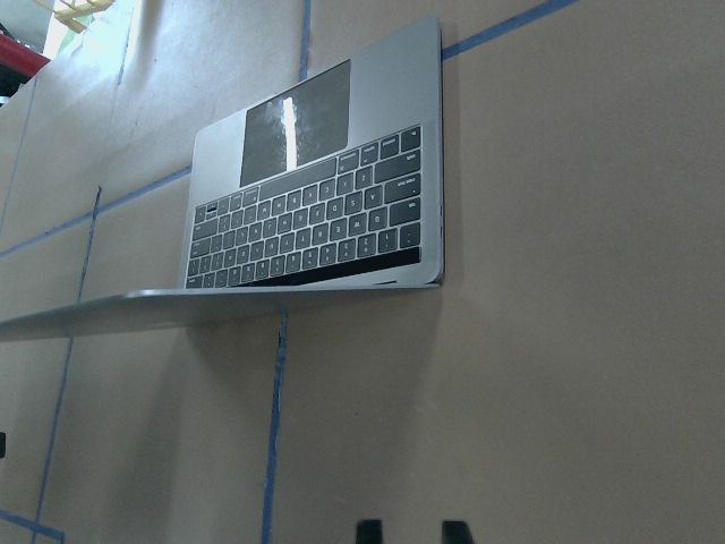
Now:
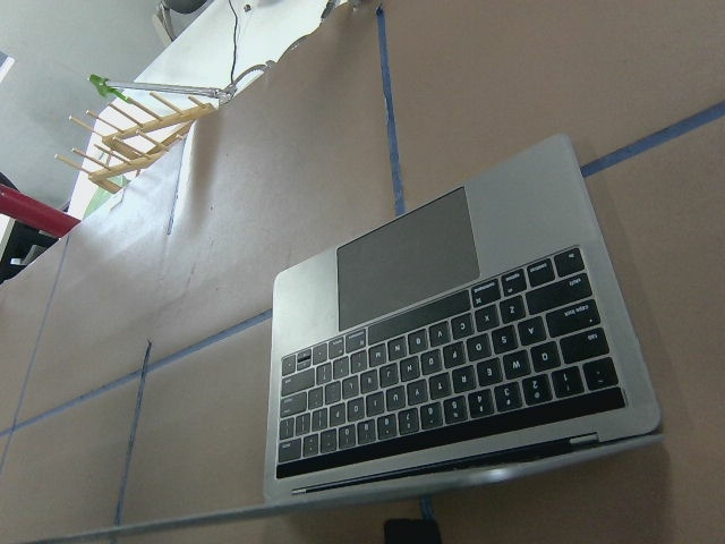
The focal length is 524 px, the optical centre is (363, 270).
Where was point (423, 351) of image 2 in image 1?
[296, 209]
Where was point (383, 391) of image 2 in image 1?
[264, 241]
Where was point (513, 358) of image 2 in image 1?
[356, 219]
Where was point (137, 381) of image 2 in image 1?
[89, 221]
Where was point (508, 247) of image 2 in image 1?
[371, 121]
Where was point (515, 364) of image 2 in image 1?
[357, 224]
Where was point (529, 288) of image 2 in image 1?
[379, 160]
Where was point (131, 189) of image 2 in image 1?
[90, 34]
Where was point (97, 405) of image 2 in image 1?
[59, 240]
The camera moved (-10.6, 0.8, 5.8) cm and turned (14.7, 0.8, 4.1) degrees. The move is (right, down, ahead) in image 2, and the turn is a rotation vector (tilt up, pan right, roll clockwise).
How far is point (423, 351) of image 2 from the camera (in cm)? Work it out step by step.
In image 1: (296, 209)
Lens distortion: small
Corrected for the turn = (296, 209) rotated by (-14.7, -0.8, -4.1) degrees = (289, 349)
Shift in x = 289 - 423 = -134 px
Pixels from centre = 289 - 363 = -74 px
Depth = (focal length * move right - pixels from centre * move ahead) / shift = (524 * (-10.6) - (-74) * 5.8) / (-134) = (-5554.4 - (-429.2)) / (-134) = -5125.2 / (-134) = 38.2 cm
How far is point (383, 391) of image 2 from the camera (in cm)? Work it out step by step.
In image 1: (264, 241)
Lens distortion: small
Corrected for the turn = (264, 241) rotated by (-14.7, -0.8, -4.1) degrees = (257, 385)
Shift in x = 257 - 383 = -126 px
Pixels from centre = 257 - 363 = -106 px
Depth = (focal length * move right - pixels from centre * move ahead) / shift = (524 * (-10.6) - (-106) * 5.8) / (-126) = (-5554.4 - (-614.8)) / (-126) = -4939.6 / (-126) = 39.2 cm
